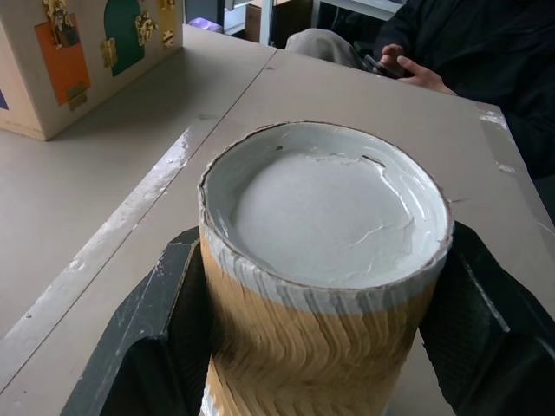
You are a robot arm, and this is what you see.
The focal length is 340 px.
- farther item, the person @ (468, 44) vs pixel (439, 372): the person @ (468, 44)
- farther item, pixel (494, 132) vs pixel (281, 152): pixel (494, 132)
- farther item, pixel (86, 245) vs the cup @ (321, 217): pixel (86, 245)
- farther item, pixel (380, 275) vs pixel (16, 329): pixel (16, 329)
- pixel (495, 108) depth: 58.3 centimeters
